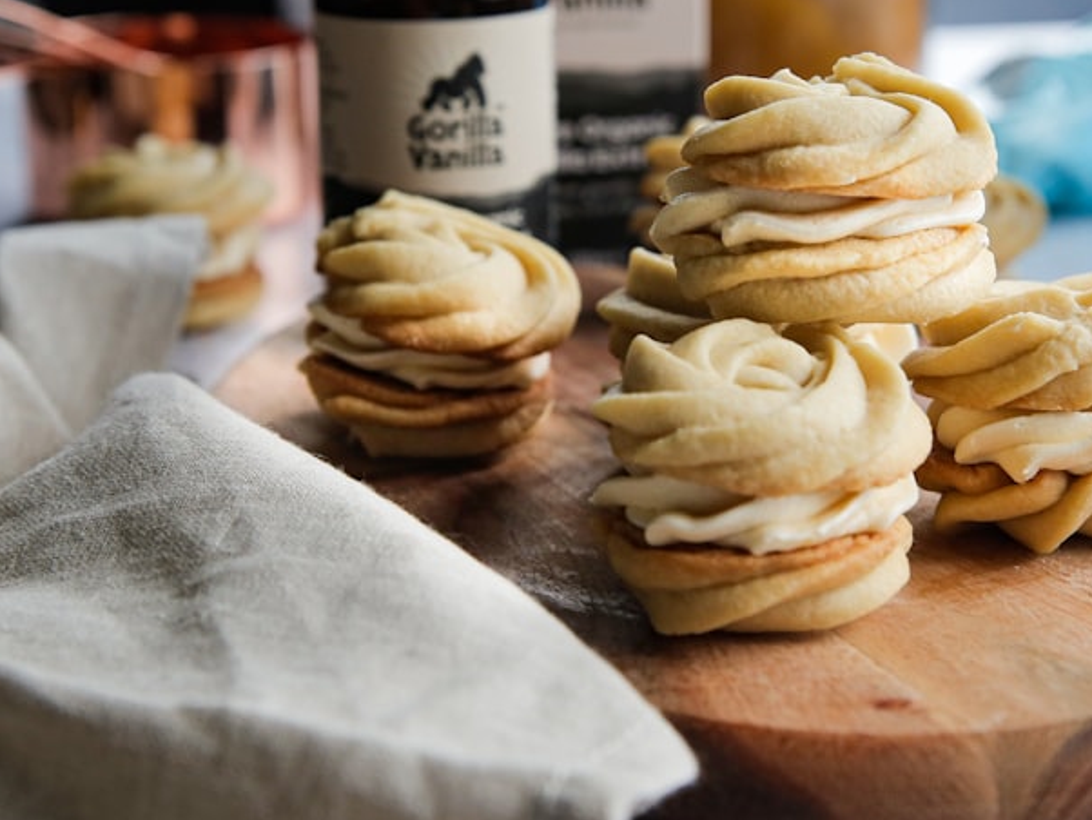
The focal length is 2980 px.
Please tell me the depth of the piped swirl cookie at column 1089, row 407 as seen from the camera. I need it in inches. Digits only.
21.4
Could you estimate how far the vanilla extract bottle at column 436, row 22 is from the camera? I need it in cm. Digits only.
63.5
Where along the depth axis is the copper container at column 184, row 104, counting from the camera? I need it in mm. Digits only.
756
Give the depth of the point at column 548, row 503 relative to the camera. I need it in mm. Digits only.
580
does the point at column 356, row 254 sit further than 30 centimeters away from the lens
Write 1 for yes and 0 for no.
1
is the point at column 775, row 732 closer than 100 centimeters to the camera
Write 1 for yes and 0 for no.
1
